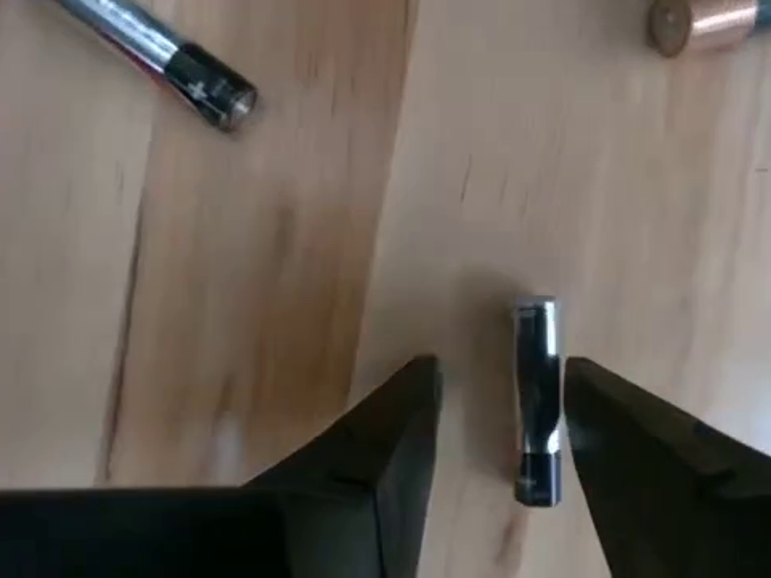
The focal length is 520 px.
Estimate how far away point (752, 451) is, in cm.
6.6
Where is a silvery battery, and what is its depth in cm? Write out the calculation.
Position in the image: (535, 400)
Edges: (538, 297), (538, 506)
Size in pixels = 506 − 297 = 209 px
True size ≈ 3.8 cm
Depth = focal length × true size / size in pixels = 520 × 3.8 / 209 = 9.5 cm
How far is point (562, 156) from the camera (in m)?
0.097
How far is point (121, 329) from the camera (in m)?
0.086
